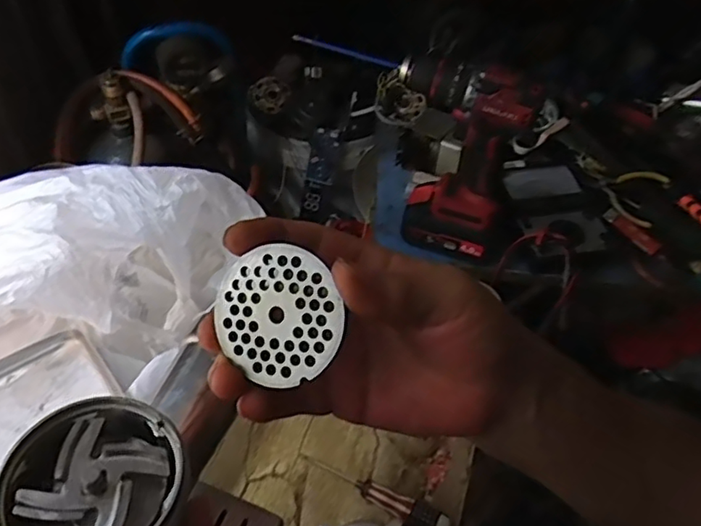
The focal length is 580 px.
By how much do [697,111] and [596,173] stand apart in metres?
0.28

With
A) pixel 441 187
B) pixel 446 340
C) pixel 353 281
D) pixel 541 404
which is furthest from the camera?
pixel 441 187

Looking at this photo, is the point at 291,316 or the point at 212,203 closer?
the point at 291,316

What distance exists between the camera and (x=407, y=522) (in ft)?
1.68

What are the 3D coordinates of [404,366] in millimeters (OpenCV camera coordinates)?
(27, 51, 291)

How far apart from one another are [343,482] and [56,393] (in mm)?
295

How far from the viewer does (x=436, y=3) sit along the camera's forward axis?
1004 millimetres

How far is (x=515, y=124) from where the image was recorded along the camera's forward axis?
62.3 cm

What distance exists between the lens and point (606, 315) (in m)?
1.05

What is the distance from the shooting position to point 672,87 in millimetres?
1048

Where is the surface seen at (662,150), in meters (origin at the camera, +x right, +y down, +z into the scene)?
(0.515, -0.187, 0.967)

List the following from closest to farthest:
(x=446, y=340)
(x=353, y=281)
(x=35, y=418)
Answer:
(x=353, y=281), (x=446, y=340), (x=35, y=418)

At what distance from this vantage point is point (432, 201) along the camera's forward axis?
72.9 centimetres

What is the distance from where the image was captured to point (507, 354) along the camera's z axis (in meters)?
0.28

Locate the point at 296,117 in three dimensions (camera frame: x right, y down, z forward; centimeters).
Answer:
(-10.1, -27.1, 107.2)

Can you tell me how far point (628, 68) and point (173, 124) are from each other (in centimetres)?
76.6

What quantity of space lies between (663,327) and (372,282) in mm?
987

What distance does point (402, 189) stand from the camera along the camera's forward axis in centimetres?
82.6

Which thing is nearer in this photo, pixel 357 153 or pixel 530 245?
pixel 530 245

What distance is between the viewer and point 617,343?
3.620ft

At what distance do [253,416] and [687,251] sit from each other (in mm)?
745

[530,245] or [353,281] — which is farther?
[530,245]

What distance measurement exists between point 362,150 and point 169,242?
62.3 cm
